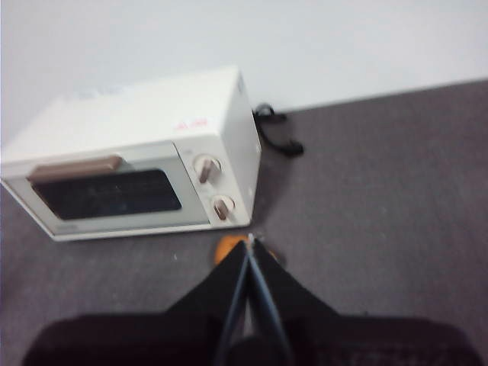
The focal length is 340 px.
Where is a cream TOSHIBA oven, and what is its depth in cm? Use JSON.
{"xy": [151, 156], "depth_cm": 45.2}
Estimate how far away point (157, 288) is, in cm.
51.7
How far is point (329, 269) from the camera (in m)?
0.476
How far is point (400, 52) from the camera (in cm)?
71.3
